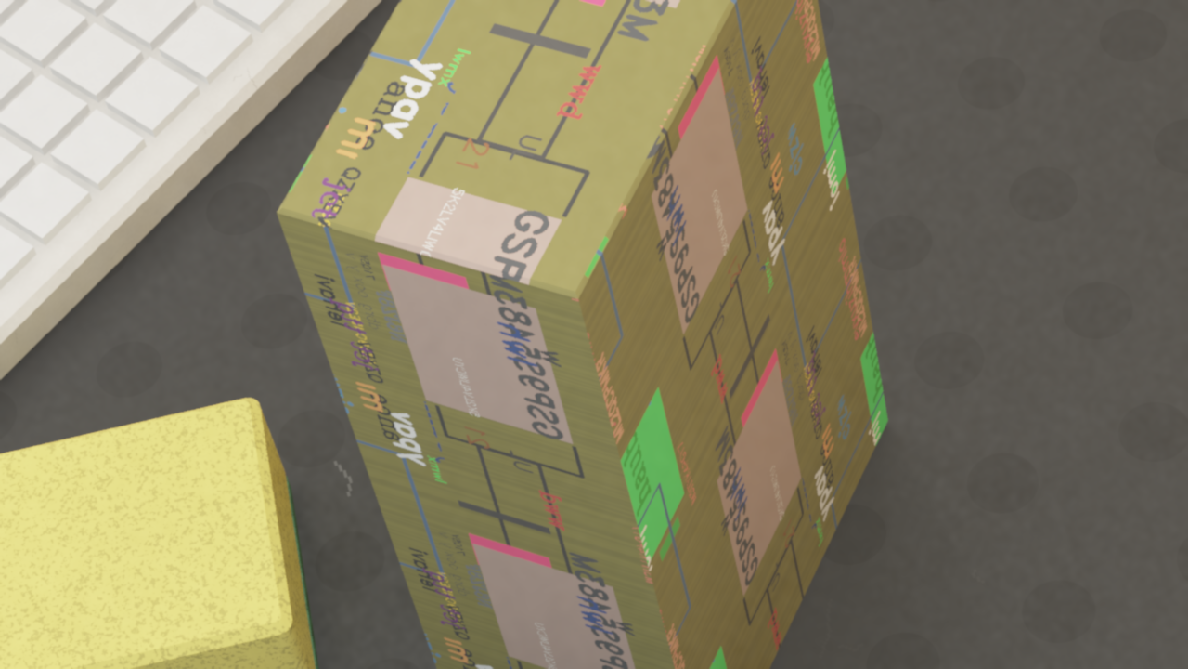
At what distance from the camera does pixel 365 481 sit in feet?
3.135

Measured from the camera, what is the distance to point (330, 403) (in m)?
0.969

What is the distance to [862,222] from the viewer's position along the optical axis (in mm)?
976

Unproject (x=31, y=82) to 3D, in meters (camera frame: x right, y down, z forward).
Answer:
(-0.136, -0.061, 1.020)

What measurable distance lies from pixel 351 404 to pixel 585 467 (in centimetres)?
5.1

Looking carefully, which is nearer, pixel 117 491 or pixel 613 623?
pixel 613 623

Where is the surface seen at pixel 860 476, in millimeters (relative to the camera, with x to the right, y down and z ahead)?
(59, 31, 935)

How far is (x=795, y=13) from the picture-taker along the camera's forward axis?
0.814 m

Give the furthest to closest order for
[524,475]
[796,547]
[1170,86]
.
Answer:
[1170,86] > [796,547] > [524,475]

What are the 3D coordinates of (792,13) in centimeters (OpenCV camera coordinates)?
(3.8, -6.1, 81.2)

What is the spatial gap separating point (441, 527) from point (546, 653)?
0.043 m

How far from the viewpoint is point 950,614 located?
913 mm

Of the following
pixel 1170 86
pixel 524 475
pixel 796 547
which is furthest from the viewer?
pixel 1170 86

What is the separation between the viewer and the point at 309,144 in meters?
1.014

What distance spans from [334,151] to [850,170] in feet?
0.775

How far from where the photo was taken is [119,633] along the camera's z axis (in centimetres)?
89.8

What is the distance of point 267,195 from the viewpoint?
1.007 m

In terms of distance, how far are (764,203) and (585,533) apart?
0.240ft

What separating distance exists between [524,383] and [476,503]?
0.180 ft

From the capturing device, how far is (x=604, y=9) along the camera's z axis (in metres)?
0.785

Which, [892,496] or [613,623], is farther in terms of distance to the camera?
[892,496]

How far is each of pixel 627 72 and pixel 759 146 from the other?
49 millimetres

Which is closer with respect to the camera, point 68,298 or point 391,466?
point 391,466
